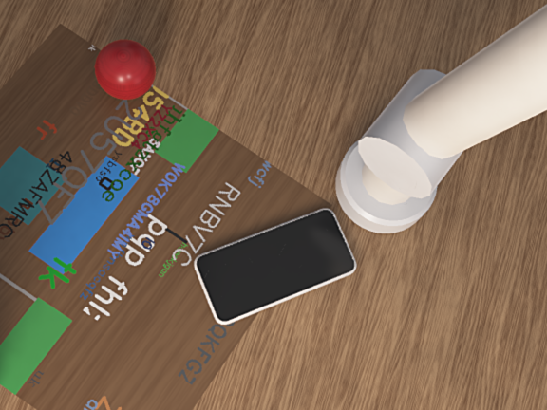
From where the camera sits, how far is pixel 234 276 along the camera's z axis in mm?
764

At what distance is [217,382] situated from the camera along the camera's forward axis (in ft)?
2.44

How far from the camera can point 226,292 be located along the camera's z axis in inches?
29.87

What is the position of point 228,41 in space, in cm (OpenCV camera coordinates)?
(-4.6, -16.7, 84.5)

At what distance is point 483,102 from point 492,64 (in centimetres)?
3.0

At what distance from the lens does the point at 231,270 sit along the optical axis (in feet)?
2.51

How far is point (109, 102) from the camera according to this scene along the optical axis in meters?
0.81

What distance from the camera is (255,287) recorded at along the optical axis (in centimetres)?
76.3

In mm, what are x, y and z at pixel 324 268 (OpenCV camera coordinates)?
(48, 60, 775)

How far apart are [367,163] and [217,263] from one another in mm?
175

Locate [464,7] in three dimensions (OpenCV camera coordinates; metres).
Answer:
(0.208, -0.215, 0.886)

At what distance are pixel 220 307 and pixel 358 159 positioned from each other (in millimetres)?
190

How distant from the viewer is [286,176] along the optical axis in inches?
31.78

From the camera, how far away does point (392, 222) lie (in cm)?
76.9

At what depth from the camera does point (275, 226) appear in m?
0.78
